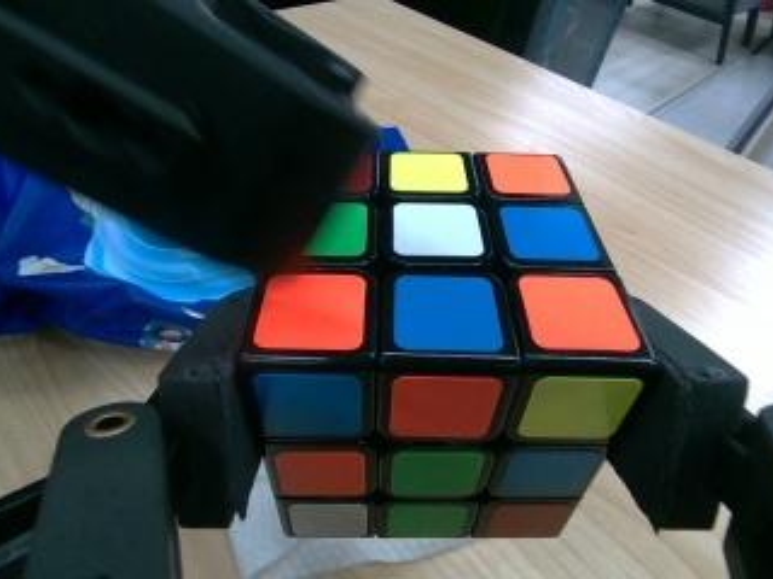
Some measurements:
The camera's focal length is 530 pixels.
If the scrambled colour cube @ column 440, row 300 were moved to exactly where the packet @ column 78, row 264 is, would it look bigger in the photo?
no
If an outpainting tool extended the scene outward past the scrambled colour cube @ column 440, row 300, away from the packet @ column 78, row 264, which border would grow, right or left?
right
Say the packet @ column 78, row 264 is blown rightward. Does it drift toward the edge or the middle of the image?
the middle
